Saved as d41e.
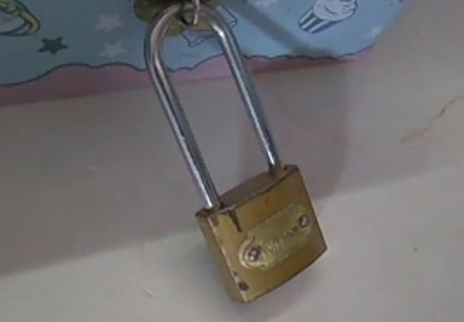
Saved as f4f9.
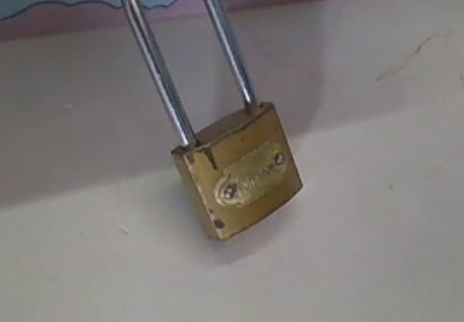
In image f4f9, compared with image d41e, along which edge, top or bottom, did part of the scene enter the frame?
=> Bottom.
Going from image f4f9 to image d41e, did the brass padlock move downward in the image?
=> Yes.
